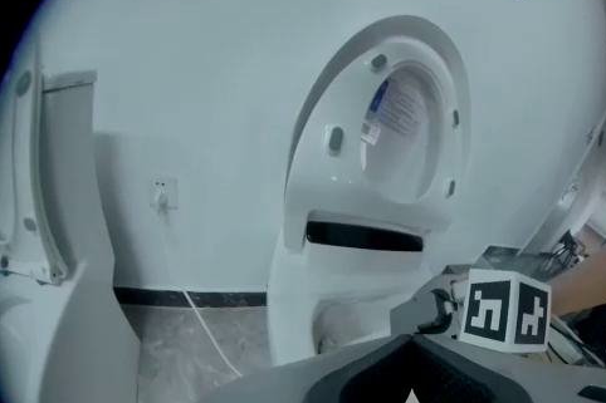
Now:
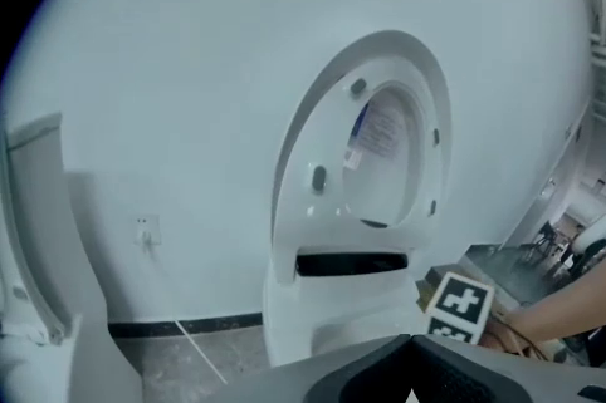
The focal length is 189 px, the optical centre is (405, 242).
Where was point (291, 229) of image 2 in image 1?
[303, 190]
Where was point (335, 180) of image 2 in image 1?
[352, 144]
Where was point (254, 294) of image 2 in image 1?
[263, 272]
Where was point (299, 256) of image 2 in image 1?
[310, 222]
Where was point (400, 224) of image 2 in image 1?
[417, 200]
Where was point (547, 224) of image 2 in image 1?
[568, 233]
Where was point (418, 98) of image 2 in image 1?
[437, 80]
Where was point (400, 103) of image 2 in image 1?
[420, 84]
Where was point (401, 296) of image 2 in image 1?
[415, 282]
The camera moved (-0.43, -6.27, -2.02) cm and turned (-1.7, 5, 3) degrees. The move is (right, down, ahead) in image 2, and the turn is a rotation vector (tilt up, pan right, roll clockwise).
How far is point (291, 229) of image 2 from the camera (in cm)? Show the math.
Match in image 1: (303, 190)
Lens distortion: too large to triangulate
Depth ~ 27.6 cm
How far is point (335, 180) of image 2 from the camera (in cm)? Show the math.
Match in image 1: (352, 144)
Lens distortion: too large to triangulate
Depth ~ 29.7 cm
